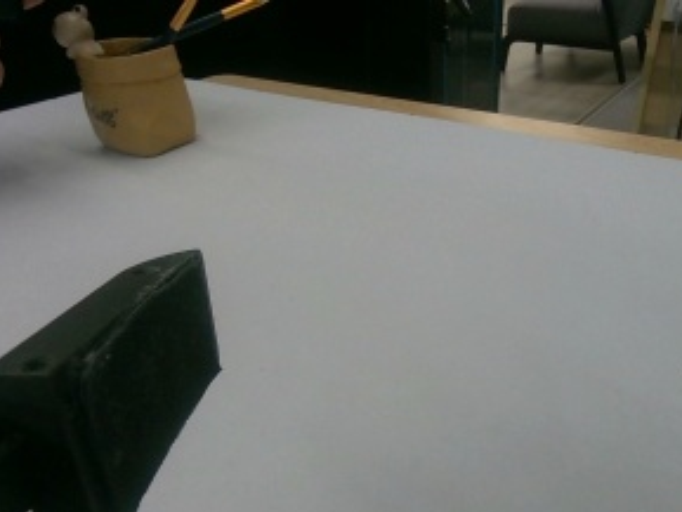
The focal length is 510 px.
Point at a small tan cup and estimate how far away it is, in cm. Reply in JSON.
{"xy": [140, 112], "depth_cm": 39.4}
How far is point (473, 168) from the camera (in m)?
0.372
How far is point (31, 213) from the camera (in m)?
0.339
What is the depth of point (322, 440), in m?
0.181
